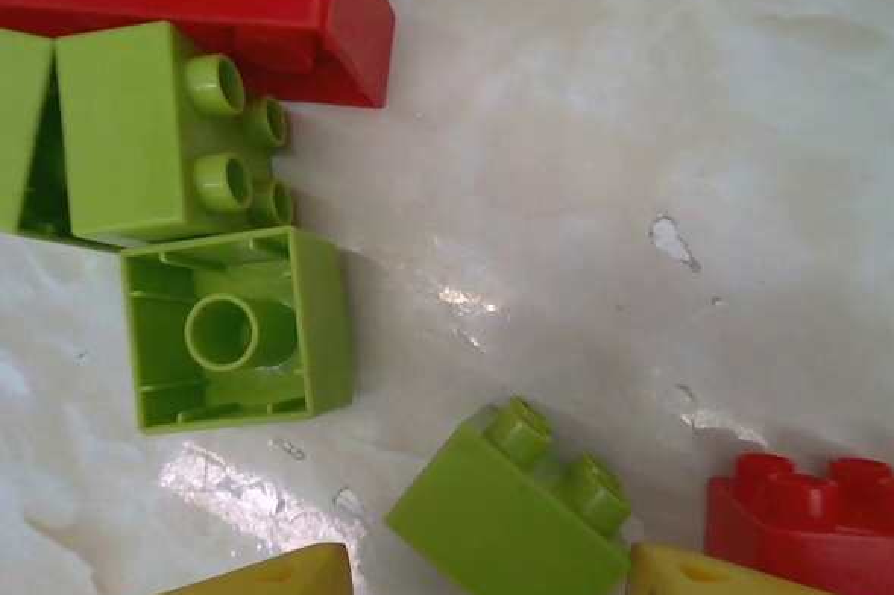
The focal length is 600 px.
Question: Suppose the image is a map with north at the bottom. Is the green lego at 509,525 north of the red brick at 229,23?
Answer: Yes

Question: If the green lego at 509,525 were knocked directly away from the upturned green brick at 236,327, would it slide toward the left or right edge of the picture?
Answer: Right

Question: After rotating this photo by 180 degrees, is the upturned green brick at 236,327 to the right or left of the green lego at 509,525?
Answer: Right

